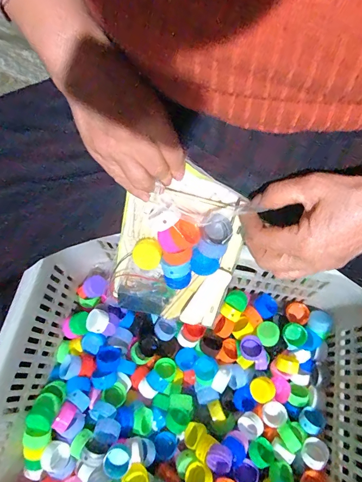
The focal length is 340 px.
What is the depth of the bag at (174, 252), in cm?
38.5
